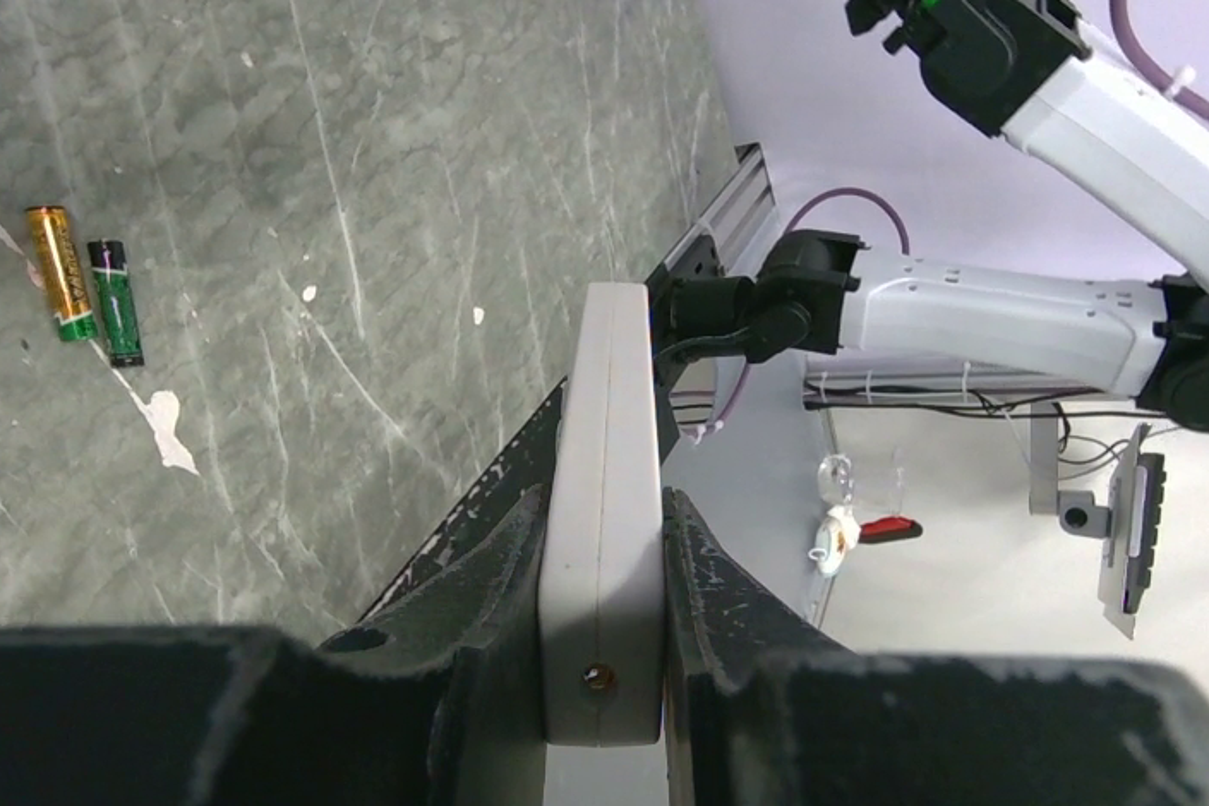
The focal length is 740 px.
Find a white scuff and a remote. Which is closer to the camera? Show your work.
White scuff: at (168, 429), depth ≈ 27.0 cm
Remote: at (606, 446), depth ≈ 14.0 cm
Comparison: 14.0 < 27.0
Closer to the camera: remote
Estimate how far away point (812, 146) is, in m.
0.77
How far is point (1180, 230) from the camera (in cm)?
40.0
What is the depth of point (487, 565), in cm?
10.1
